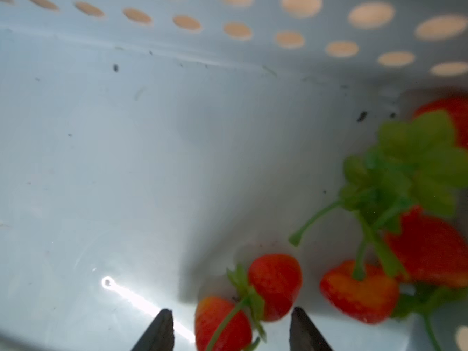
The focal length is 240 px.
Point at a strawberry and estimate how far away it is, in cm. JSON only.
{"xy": [367, 299], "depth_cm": 9.0}
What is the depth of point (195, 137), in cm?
9.9
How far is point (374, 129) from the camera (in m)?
0.092
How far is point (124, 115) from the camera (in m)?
0.099
